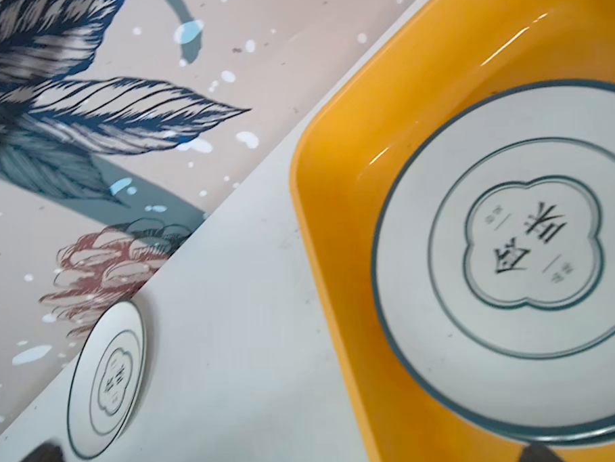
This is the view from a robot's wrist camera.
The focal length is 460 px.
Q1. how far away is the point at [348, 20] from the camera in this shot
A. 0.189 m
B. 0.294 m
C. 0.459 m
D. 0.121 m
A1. C. 0.459 m

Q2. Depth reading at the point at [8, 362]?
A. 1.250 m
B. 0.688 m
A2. B. 0.688 m

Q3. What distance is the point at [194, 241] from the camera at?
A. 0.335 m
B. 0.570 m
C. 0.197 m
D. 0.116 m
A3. B. 0.570 m

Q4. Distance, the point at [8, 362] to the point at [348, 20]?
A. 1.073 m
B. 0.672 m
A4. B. 0.672 m

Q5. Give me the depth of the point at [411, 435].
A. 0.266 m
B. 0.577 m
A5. A. 0.266 m

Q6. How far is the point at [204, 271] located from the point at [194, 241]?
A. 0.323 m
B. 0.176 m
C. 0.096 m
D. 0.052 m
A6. D. 0.052 m

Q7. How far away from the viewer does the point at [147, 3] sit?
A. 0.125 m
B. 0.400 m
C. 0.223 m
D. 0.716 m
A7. B. 0.400 m

